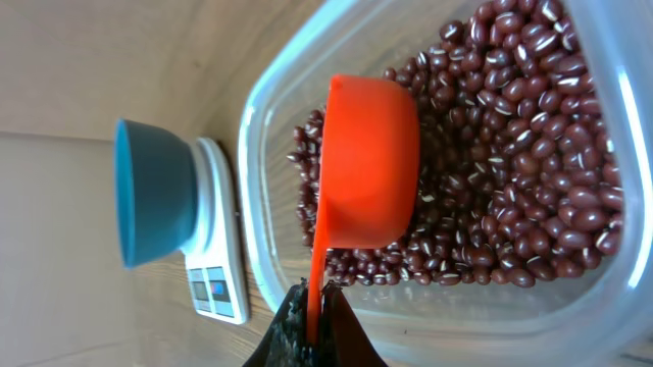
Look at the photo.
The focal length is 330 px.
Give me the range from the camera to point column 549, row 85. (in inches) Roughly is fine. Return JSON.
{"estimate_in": 4}

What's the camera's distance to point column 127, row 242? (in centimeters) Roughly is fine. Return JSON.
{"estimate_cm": 40}

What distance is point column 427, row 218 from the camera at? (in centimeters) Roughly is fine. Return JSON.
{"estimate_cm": 13}

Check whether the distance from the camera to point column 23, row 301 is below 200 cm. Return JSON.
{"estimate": true}

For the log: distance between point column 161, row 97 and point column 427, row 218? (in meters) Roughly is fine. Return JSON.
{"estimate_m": 0.69}

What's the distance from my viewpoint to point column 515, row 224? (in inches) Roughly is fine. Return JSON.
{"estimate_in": 4}

